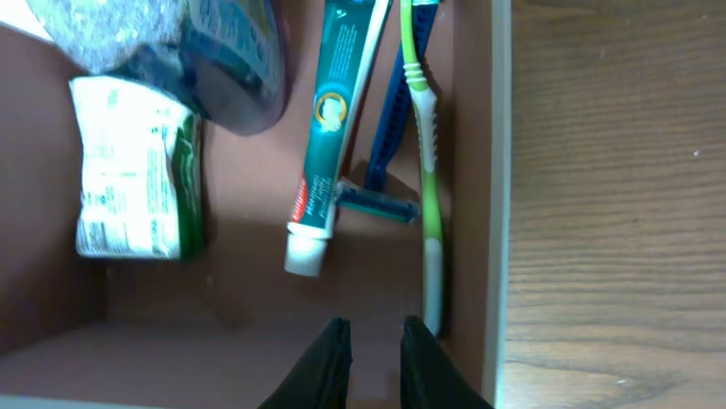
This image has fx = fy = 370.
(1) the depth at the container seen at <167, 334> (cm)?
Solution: 18 cm, roughly.
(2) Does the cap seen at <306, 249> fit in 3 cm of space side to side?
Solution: Yes
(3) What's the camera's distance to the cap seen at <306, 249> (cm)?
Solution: Close to 17 cm.
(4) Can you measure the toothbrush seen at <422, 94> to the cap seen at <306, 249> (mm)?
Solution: I get 93 mm.
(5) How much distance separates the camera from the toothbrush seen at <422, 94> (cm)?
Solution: The camera is 18 cm from the toothbrush seen at <422, 94>.
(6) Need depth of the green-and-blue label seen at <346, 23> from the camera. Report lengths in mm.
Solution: Looks like 173 mm.
